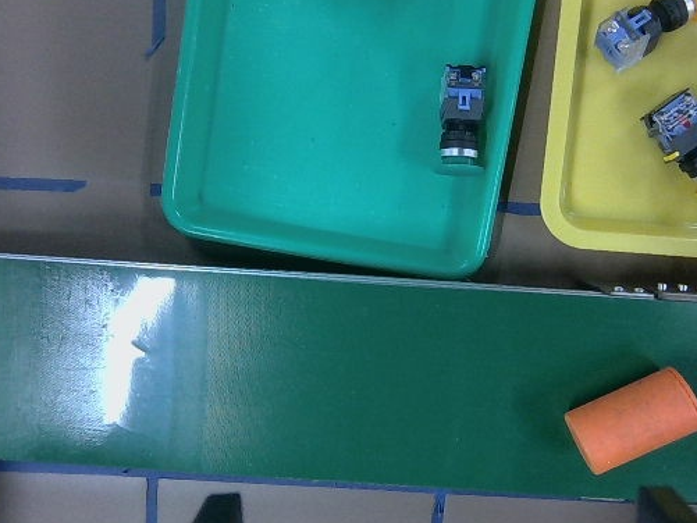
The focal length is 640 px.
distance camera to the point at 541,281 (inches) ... 20.3
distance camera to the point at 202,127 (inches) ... 20.1
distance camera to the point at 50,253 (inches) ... 21.4
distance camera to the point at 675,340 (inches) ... 17.5
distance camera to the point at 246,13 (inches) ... 19.9
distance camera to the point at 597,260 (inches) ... 20.1
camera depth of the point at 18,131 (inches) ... 21.0
